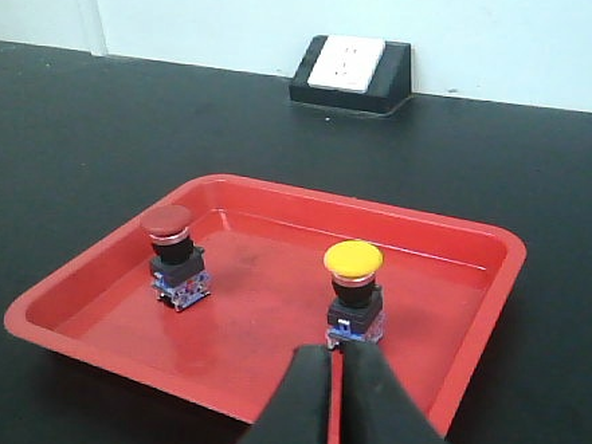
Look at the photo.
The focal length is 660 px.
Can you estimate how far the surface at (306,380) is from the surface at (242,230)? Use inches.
~21.0 inches
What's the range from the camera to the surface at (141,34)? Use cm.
~114.1 centimeters
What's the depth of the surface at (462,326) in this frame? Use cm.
~48.4 centimeters
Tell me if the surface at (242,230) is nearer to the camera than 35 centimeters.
no
